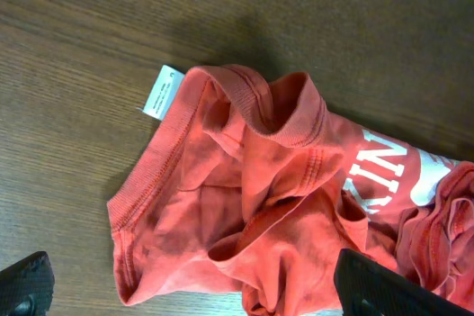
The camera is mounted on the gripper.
If a person has spotted the small white neck tag at (160, 91), is looking rightward in the picture the right advice for finding the ribbed collar?
Yes
If the ribbed collar were nudged slightly to the right in the image, would the gap between it and the small white neck tag at (160, 91) in the photo shrink?
No
